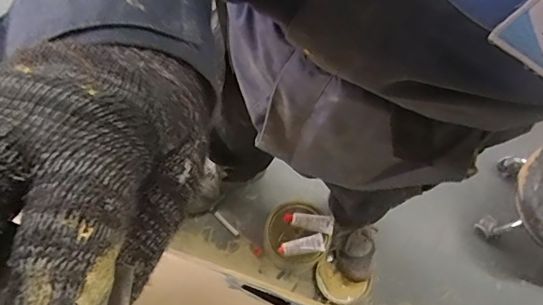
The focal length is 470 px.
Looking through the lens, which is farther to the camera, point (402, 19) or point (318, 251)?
point (318, 251)

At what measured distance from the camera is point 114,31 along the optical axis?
0.594 ft

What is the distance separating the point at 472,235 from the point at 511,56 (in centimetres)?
118.7

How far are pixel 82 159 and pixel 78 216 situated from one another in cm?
1.8

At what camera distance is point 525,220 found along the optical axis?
3.620 ft

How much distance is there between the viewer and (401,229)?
1.303m

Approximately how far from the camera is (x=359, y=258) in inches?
46.48

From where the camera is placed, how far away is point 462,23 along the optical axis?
25.1cm

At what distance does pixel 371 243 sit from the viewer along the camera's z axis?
120.0 cm

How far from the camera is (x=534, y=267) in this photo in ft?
4.141

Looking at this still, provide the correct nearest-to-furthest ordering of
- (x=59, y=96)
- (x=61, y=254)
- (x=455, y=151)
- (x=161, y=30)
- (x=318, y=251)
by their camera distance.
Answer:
(x=61, y=254) < (x=59, y=96) < (x=161, y=30) < (x=455, y=151) < (x=318, y=251)

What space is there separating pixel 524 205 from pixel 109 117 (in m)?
1.183

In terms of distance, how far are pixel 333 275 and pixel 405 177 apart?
0.833 m

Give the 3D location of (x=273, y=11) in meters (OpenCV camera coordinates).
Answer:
(0.001, -0.082, 0.275)

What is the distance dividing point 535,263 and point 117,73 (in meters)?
1.382

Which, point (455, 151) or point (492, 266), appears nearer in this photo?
point (455, 151)

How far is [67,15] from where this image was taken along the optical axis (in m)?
0.182

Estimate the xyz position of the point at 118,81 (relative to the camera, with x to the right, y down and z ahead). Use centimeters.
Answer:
(-5.1, -2.4, 15.5)

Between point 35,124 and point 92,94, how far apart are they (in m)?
0.019

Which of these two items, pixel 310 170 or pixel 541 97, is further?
pixel 310 170

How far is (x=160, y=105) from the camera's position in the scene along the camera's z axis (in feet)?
0.520

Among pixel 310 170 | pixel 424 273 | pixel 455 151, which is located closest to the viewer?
pixel 455 151

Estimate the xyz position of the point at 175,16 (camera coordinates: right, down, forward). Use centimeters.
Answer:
(-4.1, -5.8, 19.9)
